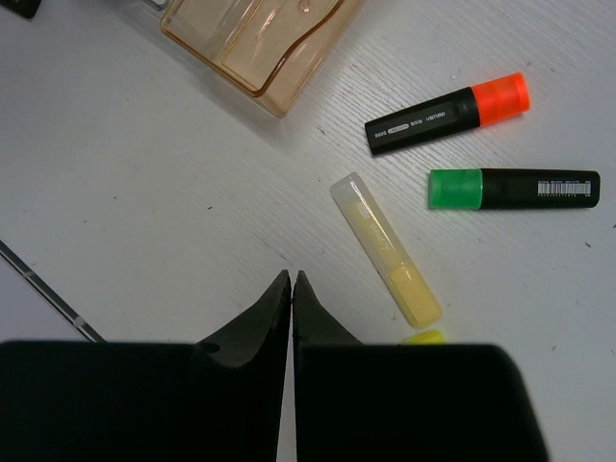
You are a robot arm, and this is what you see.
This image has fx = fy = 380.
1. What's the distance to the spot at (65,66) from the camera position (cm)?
about 31.0 cm
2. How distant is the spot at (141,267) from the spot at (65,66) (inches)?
about 7.0 in
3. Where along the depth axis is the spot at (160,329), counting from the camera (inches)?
about 12.1 in
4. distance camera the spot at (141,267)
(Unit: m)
about 0.307 m
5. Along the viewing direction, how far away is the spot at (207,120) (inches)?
about 11.4 in
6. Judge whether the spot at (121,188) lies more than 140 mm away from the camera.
yes
